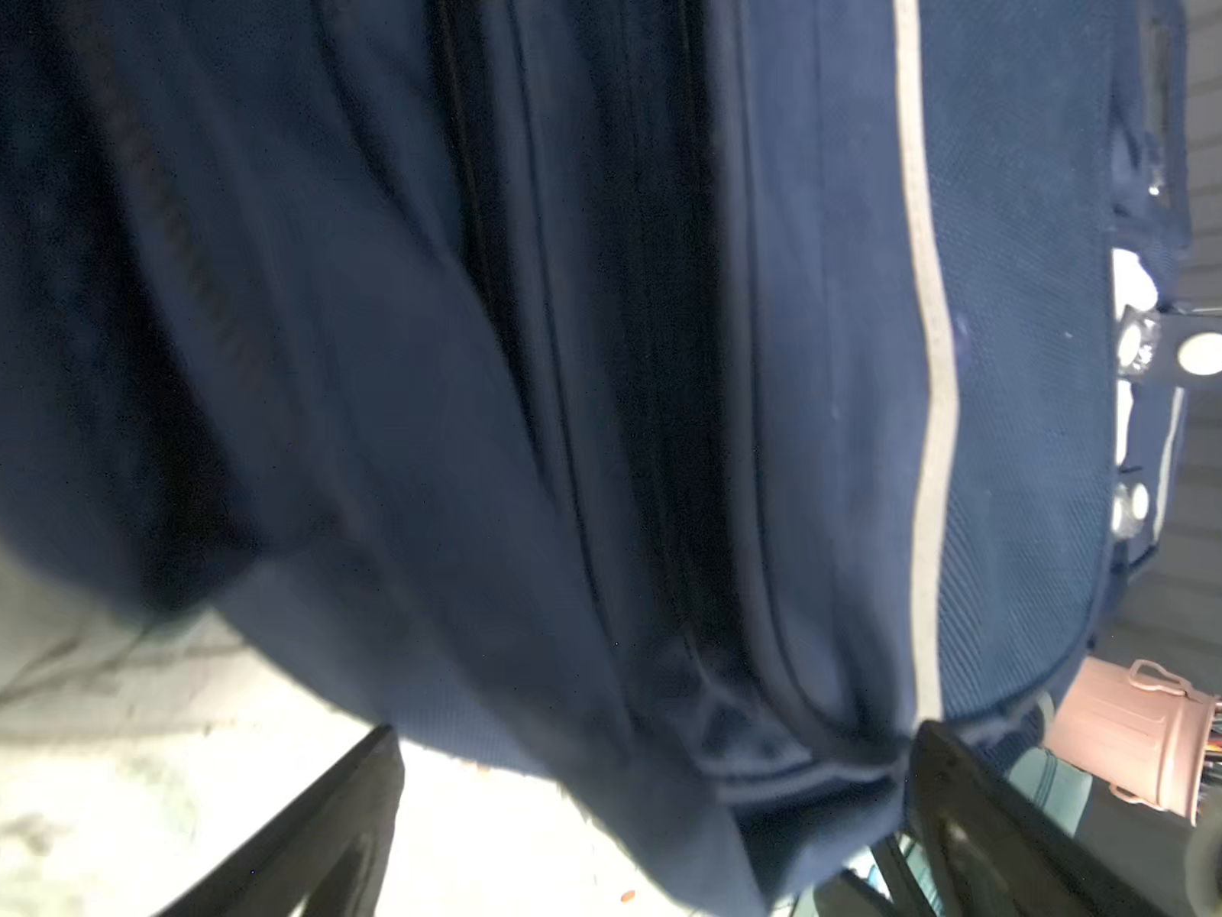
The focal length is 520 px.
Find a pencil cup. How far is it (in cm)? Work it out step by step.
Position in the image: (1134, 720)
Endpoints: (1115, 794), (1157, 664)
Size in pixels = √((1157 - 1115)² + (794 - 664)²) = 137 px
Real size ≈ 10.6 cm
Depth = focal length × real size / size in pixels = 520 × 10.6 / 137 = 40.2 cm
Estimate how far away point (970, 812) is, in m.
0.08
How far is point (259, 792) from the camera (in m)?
0.12
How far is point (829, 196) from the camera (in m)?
0.08
